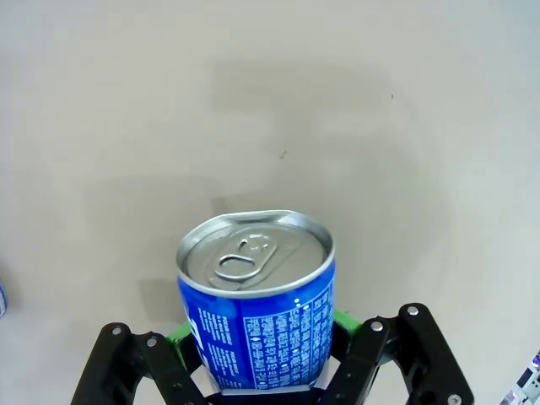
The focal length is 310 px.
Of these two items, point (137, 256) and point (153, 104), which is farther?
point (137, 256)

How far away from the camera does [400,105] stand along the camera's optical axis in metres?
0.138

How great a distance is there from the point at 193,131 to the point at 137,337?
0.302ft

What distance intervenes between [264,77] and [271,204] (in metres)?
0.061

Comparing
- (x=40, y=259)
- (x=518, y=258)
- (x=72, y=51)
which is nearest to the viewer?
(x=72, y=51)

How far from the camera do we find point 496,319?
200mm

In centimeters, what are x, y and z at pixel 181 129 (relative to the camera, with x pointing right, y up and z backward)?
(-4.0, 3.7, -13.1)

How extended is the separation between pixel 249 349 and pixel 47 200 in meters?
0.133

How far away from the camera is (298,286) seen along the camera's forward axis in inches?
3.16

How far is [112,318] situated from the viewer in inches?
6.23

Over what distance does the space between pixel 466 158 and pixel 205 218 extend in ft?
0.497

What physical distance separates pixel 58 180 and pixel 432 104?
0.202 meters

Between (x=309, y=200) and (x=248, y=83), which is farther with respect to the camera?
(x=309, y=200)

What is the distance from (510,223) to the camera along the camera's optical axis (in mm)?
170

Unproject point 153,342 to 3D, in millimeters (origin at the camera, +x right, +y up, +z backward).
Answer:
(-42, -48, -97)

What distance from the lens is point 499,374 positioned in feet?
0.776

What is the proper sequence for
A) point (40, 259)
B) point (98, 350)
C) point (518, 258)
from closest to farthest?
point (98, 350) → point (40, 259) → point (518, 258)

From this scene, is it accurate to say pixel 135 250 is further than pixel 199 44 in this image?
Yes

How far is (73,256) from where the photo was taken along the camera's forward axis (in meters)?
0.144

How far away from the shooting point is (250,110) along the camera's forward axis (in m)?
0.132

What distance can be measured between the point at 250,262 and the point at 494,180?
17.1 cm

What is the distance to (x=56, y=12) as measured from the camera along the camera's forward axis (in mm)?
102

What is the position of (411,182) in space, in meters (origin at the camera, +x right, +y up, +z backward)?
(0.077, 0.015, -0.152)
